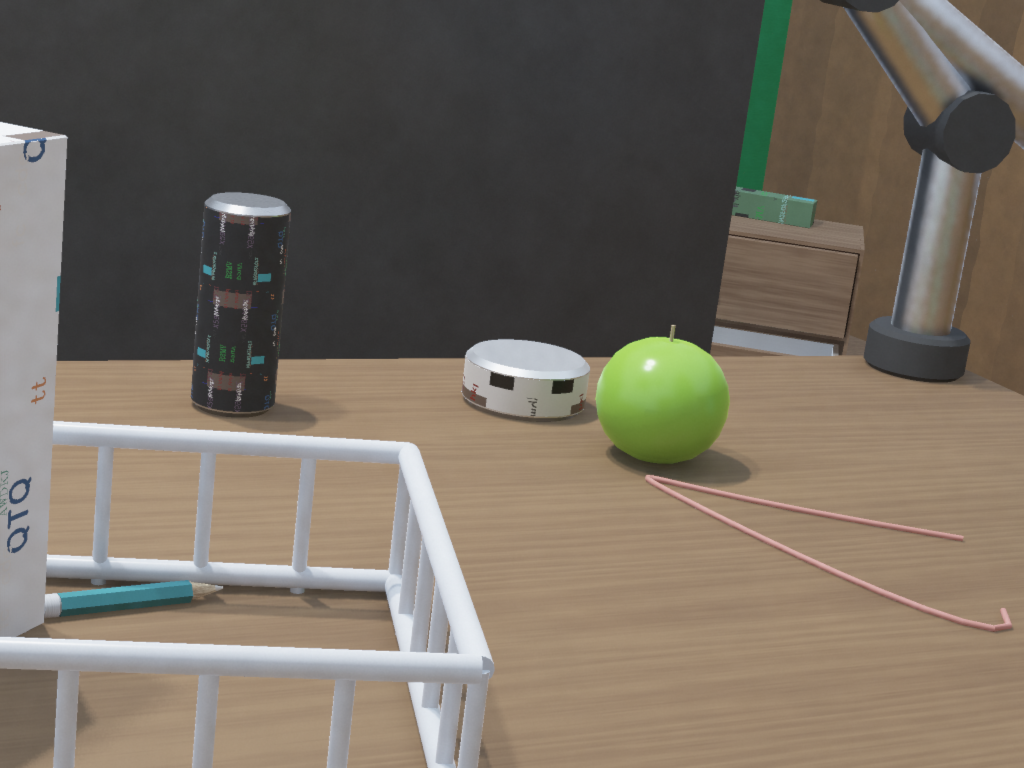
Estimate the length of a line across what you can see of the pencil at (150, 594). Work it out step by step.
Physical size ≈ 8.4 cm
Edges: (45, 606), (222, 587)
Size in the image = sqrt((222 - 45)^2 + (606 - 587)^2) = 178 px
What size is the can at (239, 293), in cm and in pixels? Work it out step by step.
Physical size ≈ 13.8 cm
Edges: (230, 416), (248, 193)
Size in the image = sqrt((248 - 230)^2 + (416 - 193)^2) = 224 px
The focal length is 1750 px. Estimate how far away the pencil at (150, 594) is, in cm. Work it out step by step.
Depth = focal length * physical size / size in the image = 1750 * 8.4 / 178 = 82.6 cm
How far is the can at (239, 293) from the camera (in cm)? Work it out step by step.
Depth = focal length * physical size / size in the image = 1750 * 13.8 / 224 = 107.8 cm
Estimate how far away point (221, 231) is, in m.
1.06
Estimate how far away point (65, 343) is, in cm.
153.3
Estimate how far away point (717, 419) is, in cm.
108.1
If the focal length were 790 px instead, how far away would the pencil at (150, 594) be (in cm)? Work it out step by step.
Depth = focal length * physical size / size in the image = 790 * 8.4 / 178 = 37.3 cm
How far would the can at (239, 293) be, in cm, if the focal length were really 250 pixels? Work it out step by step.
Depth = focal length * physical size / size in the image = 250 * 13.8 / 224 = 15.4 cm
